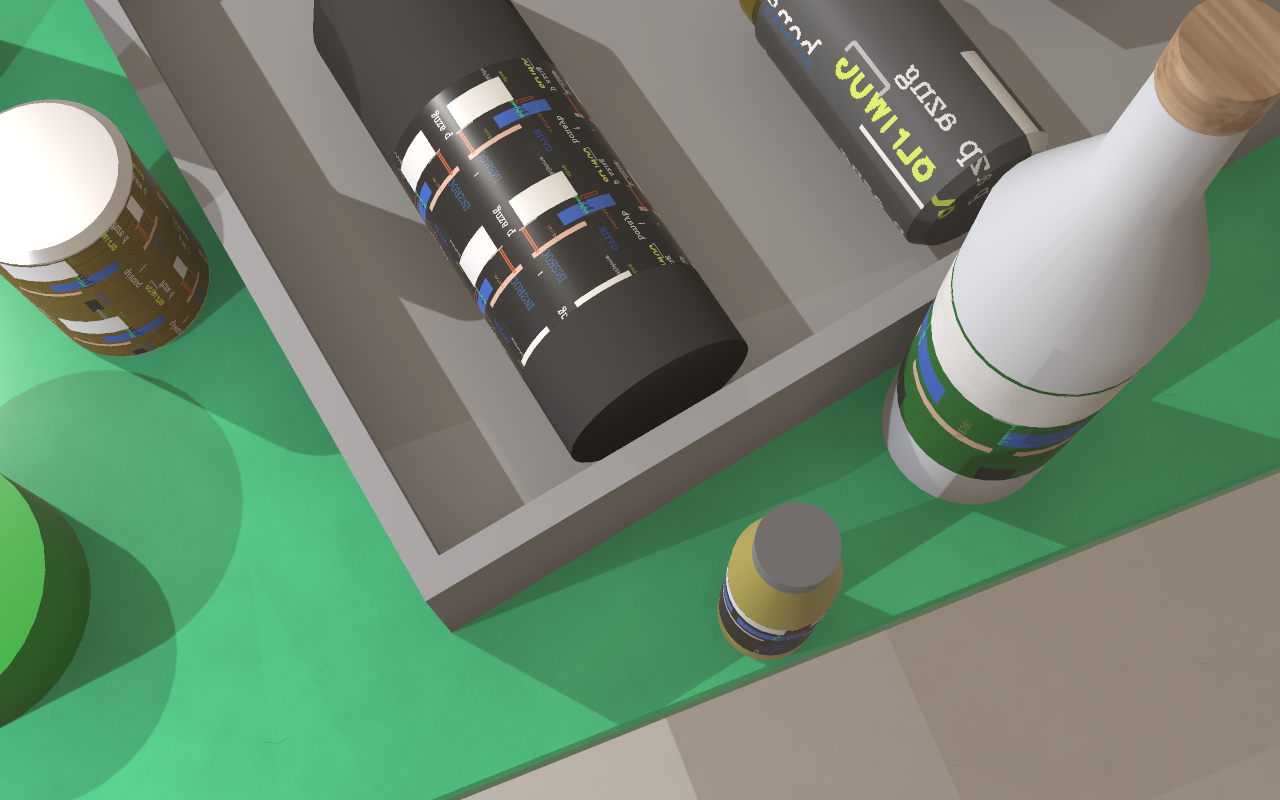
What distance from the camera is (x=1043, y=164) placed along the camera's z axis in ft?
1.39

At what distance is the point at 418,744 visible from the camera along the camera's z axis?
0.57 metres

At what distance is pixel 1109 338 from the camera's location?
42.3cm

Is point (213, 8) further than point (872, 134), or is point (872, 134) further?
point (213, 8)

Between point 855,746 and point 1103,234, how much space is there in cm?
108.4

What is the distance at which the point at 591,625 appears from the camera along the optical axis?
58.8 cm

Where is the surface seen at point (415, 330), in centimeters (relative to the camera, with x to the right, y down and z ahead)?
(-10.5, -3.2, 63.0)

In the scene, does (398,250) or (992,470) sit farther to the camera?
(398,250)

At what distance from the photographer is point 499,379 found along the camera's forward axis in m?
0.62

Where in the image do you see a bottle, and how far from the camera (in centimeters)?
(1079, 268), 40.8 centimeters

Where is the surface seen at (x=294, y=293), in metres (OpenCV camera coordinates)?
(-0.162, -0.050, 0.636)

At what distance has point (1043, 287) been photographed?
0.42m

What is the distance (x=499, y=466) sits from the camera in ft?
2.00

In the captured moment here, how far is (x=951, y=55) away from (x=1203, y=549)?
104.0 cm

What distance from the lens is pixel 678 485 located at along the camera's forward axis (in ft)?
1.93

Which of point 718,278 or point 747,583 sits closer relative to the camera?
point 747,583

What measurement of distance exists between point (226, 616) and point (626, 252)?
0.777ft

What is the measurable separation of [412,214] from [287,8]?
0.14 m
